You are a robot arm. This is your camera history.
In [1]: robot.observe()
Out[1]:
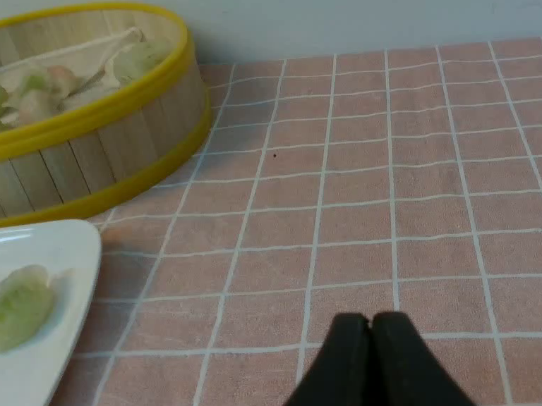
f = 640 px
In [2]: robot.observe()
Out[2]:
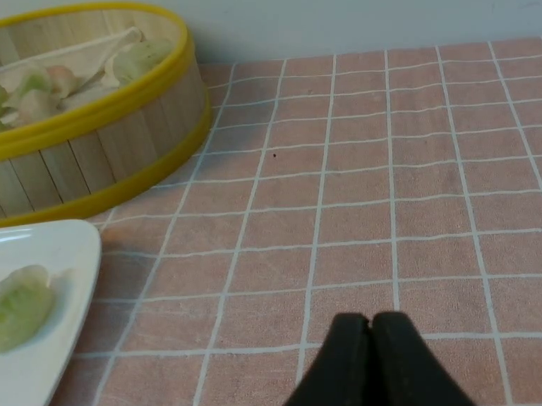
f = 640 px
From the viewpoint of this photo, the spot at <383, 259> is 14 inches away.
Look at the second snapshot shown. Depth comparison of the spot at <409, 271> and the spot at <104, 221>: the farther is the spot at <104, 221>.
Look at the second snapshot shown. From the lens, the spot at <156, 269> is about 15 inches away.
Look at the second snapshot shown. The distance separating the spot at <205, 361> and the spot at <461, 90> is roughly 12 inches.
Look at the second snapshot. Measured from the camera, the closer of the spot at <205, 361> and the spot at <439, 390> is the spot at <439, 390>.
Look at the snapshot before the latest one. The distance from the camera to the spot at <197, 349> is 13 inches.
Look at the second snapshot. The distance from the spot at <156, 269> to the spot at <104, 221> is 3 inches.
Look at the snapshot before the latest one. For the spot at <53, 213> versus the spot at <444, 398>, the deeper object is the spot at <53, 213>.
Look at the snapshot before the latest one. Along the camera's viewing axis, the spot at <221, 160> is 19 inches out.
